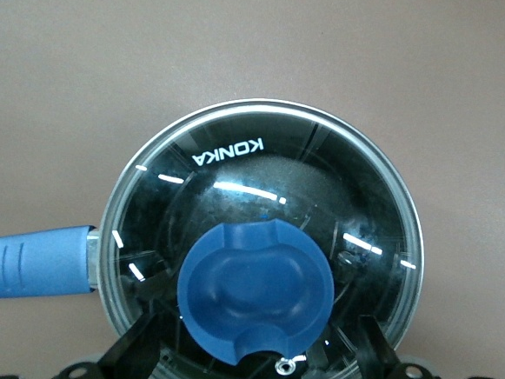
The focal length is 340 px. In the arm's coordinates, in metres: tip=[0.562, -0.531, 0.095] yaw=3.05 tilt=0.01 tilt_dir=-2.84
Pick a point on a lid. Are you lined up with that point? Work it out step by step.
Lid: at (259, 163)
Spot straight below the gripper: (259, 321)
Offset right in the image ≈ 0.000 m
Offset up in the image ≈ 0.077 m
Image right, in the arm's axes = (cos(yaw), sin(yaw)) = (cos(3.05), sin(3.05)) = (-0.996, 0.091)
Image up, in the arm's axes = (-sin(yaw), cos(yaw)) = (-0.091, -0.996)
Move = offset right * image right + offset up * image up = 0.000 * (-0.996, 0.091) + 0.077 * (-0.091, -0.996) = (-0.007, -0.077) m
Goal = tip + move = (0.562, -0.531) + (-0.007, -0.077) = (0.555, -0.608) m
Distance to move = sqrt((-0.007)^2 + (-0.077)^2) = 0.077 m
Lined up (within 0.02 m)? 0.077 >= 0.02, so no
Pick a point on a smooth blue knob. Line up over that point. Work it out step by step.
Smooth blue knob: at (255, 286)
Spot straight below the gripper: (259, 321)
Offset right in the image ≈ 0.000 m
Offset up in the image ≈ 0.026 m
Image right, in the arm's axes = (cos(yaw), sin(yaw)) = (cos(3.05), sin(3.05)) = (-0.996, 0.091)
Image up, in the arm's axes = (-sin(yaw), cos(yaw)) = (-0.091, -0.996)
Move = offset right * image right + offset up * image up = 0.000 * (-0.996, 0.091) + 0.026 * (-0.091, -0.996) = (-0.002, -0.026) m
Goal = tip + move = (0.562, -0.531) + (-0.002, -0.026) = (0.560, -0.557) m
Distance to move = sqrt((-0.002)^2 + (-0.026)^2) = 0.026 m
Already lined up (within 0.02 m)? 0.026 >= 0.02, so no
